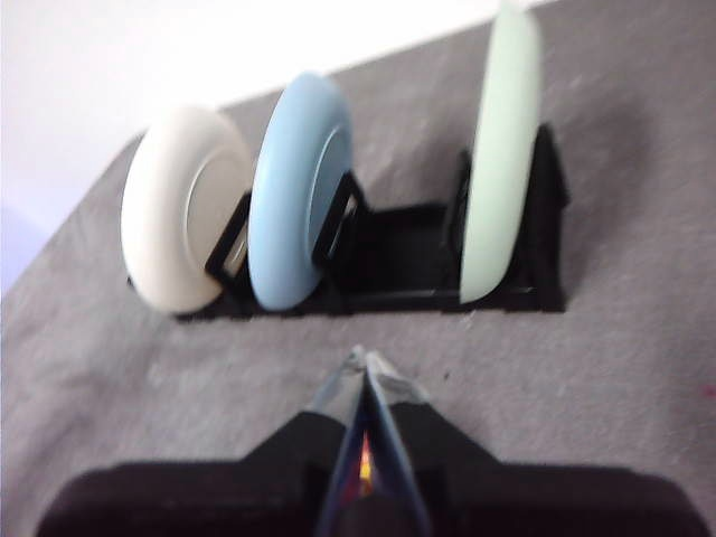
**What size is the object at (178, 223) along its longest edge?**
181 mm or so.

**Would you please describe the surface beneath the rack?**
The rack is resting on a greyish surface that looks like fabric.

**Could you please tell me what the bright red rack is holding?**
The rack is actually black rather than bright red, and it is holding plates.

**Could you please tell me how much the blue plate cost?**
I'm sorry, but the photo doesn't show what the blue plate cost, so I can't tell.

